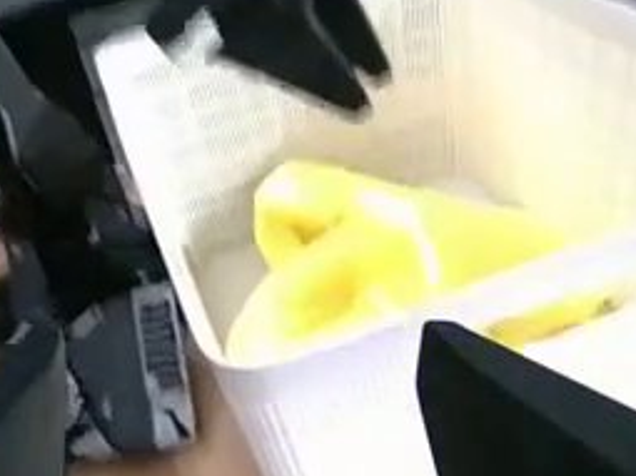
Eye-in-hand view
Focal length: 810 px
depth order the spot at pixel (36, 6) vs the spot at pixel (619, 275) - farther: spot at pixel (36, 6)
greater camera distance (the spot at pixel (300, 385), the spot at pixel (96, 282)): spot at pixel (96, 282)
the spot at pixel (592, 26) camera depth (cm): 51.5
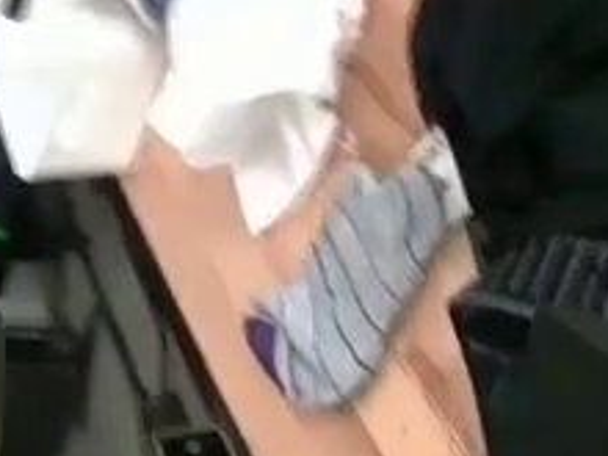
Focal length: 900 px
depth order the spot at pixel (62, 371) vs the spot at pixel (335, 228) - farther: spot at pixel (62, 371)
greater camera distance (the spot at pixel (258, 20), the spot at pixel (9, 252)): spot at pixel (9, 252)
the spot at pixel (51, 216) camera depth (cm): 311.9
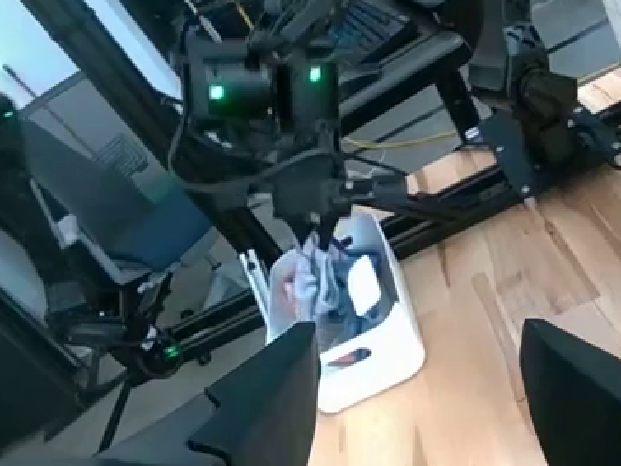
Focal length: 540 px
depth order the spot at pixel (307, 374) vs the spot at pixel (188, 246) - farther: spot at pixel (188, 246)
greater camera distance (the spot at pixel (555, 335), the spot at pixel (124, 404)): spot at pixel (124, 404)
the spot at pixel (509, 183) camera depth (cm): 60.3
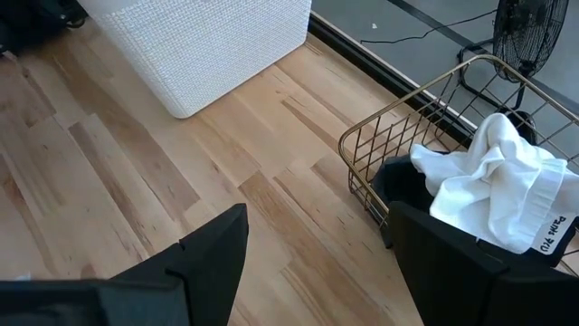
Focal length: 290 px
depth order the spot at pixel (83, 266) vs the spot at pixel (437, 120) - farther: spot at pixel (437, 120)
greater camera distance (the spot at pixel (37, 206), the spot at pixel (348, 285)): spot at pixel (37, 206)
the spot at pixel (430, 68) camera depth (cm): 160.4
